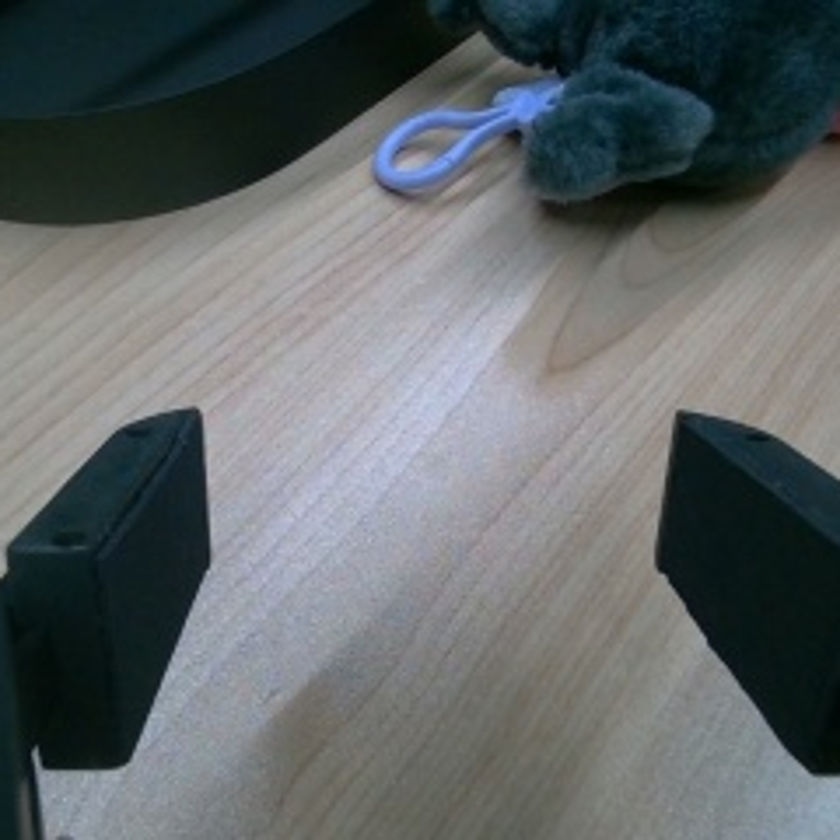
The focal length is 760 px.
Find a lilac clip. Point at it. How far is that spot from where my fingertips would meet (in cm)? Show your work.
Where the fingertips would meet: pixel (429, 470), depth ≈ 11.4 cm
Lilac clip: pixel (519, 99), depth ≈ 18.6 cm
Ahead = object depth − fingertip depth = 18.6 − 11.4 = 7.2 cm
Right of the fingertips ≈ 2.8 cm
Down from the fingertips ≈ -8.6 cm
Distance = √(ahead² + right² + down²) = √(7.2² + 2.8² + (-8.6)²) = 11.6 cm
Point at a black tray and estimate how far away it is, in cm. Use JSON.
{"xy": [71, 113], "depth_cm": 17.2}
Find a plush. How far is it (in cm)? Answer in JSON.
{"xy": [705, 78], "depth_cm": 15.5}
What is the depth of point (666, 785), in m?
0.11
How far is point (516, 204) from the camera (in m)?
0.19
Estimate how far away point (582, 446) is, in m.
0.15
